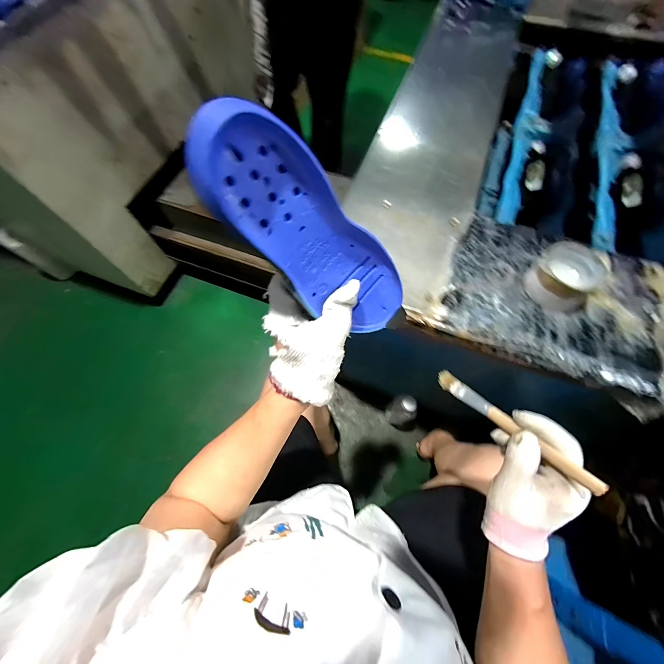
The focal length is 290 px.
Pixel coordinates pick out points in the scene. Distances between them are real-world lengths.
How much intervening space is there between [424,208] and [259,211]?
0.41m

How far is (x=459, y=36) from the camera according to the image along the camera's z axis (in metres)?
0.83

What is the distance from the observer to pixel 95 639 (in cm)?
14.3

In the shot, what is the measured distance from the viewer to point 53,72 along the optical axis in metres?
0.61

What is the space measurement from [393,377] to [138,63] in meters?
1.13

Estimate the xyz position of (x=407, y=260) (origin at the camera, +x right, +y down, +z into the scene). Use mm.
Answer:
(124, -118, 485)

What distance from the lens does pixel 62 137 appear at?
2.230 feet

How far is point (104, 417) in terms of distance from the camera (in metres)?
1.23

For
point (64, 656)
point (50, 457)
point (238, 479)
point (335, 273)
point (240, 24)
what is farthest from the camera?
point (50, 457)

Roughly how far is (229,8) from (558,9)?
0.90m

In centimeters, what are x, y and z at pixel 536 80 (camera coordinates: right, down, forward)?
(48.5, -59.6, 69.8)

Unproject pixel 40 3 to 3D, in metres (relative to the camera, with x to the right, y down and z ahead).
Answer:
(-0.555, -0.626, 0.560)

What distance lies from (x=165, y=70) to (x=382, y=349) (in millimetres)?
1042

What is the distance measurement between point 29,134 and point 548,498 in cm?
105.4

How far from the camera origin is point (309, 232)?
0.23 meters

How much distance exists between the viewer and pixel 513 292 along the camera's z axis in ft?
1.48

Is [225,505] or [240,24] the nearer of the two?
[225,505]

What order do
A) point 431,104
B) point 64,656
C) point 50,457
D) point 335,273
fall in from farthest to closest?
point 50,457, point 431,104, point 335,273, point 64,656

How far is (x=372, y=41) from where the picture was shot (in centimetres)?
151.3

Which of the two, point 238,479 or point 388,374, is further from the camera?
point 388,374

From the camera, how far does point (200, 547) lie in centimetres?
19.9

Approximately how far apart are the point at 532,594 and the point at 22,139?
109.5cm

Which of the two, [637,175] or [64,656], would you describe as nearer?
[64,656]
